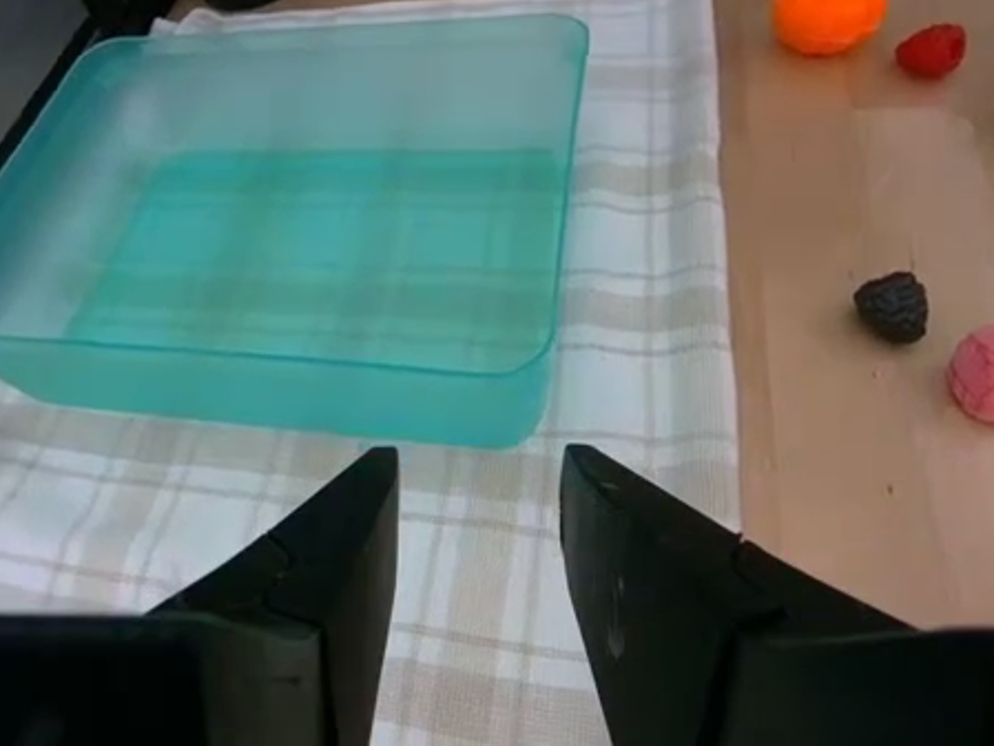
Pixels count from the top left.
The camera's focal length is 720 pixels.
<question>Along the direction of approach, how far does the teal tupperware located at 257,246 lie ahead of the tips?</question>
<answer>257 millimeters</answer>
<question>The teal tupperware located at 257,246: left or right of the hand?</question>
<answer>Left</answer>
